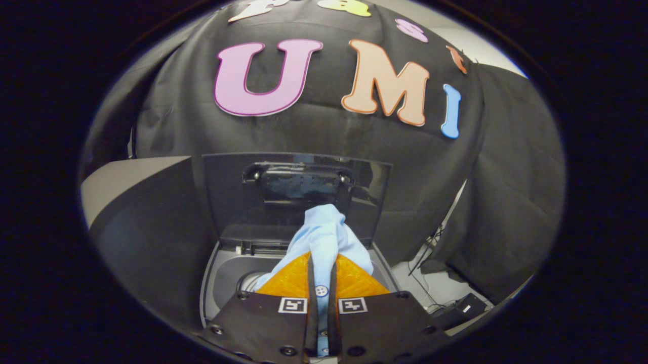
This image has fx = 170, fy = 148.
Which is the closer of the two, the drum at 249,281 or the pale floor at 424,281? The drum
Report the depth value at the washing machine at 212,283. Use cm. ~19.8 cm
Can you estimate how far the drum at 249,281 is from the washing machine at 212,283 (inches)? ~3.4 in
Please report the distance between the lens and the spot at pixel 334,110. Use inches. ~16.2 in
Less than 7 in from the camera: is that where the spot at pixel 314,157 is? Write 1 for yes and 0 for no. 0
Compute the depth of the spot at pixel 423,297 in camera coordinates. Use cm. ~79.6 cm
